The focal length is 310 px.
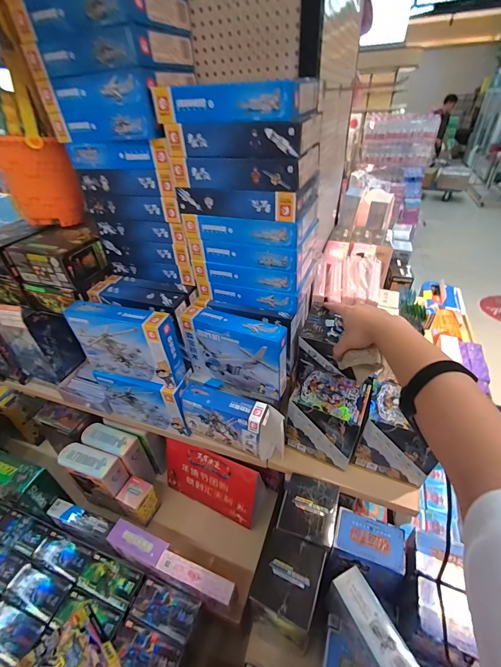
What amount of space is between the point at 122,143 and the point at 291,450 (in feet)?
2.108

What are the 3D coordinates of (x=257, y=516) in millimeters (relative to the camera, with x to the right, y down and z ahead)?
(21, 531, 887)

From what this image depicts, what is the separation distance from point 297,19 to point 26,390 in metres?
1.032

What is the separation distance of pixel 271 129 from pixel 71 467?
0.875 metres

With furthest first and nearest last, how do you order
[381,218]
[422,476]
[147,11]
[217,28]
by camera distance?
[381,218]
[422,476]
[217,28]
[147,11]

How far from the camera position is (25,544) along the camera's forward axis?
786mm

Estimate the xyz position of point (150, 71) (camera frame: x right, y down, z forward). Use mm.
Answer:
(-146, -380, 444)

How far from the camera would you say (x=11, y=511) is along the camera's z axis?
2.787ft

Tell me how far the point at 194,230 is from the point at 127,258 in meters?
0.185

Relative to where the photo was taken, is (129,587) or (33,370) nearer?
(129,587)

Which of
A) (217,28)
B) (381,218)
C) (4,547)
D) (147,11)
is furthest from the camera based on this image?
(381,218)

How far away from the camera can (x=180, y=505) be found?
0.907 meters

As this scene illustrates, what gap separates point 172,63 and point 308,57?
0.211 metres

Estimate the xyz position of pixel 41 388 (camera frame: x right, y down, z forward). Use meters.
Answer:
(-0.597, 0.157, 0.876)

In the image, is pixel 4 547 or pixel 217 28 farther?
pixel 4 547

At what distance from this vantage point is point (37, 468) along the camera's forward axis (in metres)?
0.766

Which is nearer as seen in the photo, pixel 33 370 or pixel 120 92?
pixel 120 92

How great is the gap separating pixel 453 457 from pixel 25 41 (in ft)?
2.610

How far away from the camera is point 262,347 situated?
53.8cm

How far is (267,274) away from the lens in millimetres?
541

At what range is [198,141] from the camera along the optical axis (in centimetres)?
45.5

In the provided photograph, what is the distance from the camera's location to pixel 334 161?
0.982 m

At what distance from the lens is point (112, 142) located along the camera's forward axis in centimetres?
50.1
